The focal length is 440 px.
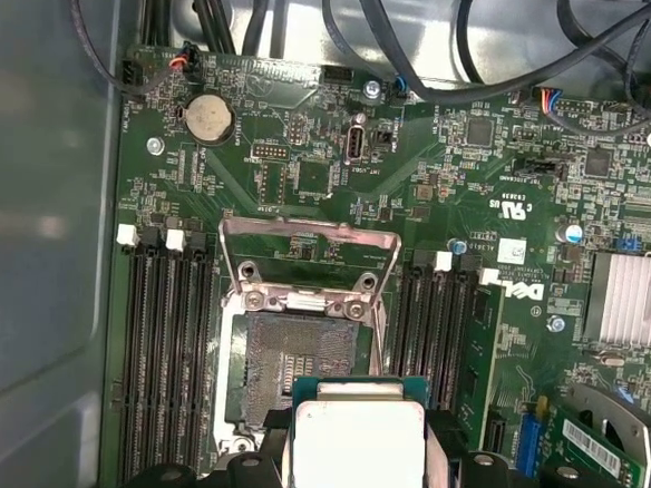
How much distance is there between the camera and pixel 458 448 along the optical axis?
0.11 metres

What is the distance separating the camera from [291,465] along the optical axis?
13.5cm

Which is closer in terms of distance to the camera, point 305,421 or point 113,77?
point 305,421

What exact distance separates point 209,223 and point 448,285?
4.52 inches

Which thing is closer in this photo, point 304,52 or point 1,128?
point 1,128

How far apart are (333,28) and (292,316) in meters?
0.12

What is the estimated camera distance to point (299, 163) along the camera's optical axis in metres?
0.20

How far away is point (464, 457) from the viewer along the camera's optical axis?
0.11 m

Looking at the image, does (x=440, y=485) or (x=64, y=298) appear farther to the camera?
(x=64, y=298)

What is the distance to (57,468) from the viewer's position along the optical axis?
0.18 m

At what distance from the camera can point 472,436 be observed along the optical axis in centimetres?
18.7

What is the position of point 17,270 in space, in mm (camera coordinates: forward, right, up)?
(145, -101, -9)

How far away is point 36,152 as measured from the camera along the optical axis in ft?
0.49

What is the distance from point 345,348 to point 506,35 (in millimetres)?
172

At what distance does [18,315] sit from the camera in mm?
147

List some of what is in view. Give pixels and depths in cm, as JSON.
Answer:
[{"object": "socket", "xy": [291, 358], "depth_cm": 20.6}, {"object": "cpu", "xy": [357, 454], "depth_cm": 13.6}]

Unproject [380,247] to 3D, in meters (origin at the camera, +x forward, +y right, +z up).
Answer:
(0.207, 0.026, -0.002)

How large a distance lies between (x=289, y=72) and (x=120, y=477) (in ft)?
0.68
